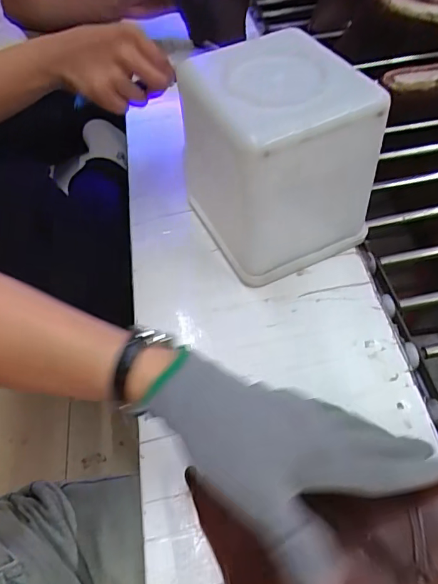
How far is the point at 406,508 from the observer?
27.1 centimetres

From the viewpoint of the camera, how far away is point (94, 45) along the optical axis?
1.406ft

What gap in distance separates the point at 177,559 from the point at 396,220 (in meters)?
0.435

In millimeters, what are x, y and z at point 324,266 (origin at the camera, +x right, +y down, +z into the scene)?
(107, -26, 467)

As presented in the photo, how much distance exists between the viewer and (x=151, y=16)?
84.4cm

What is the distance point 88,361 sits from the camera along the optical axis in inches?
10.86

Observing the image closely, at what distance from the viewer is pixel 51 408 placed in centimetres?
128.4

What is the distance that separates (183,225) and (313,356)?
21.3 cm

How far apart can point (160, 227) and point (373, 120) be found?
0.833 feet

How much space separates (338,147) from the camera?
0.373 metres

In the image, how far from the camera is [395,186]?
0.596 metres

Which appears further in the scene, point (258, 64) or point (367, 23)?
point (367, 23)

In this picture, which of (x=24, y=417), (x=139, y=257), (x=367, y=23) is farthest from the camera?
(x=24, y=417)

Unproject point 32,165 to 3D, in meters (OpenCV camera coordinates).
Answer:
(-0.296, -0.201, 0.730)

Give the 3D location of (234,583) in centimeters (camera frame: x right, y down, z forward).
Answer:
(0.9, 16.8, 26.7)

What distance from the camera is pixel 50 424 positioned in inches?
50.49

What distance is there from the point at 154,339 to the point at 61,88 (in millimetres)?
310

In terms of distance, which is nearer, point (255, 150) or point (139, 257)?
point (255, 150)

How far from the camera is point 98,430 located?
1.224m

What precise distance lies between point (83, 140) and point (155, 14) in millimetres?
262

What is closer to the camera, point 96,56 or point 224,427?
point 224,427

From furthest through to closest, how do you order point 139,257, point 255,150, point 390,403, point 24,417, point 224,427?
point 24,417 → point 139,257 → point 390,403 → point 255,150 → point 224,427

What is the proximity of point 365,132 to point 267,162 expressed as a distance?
0.303ft
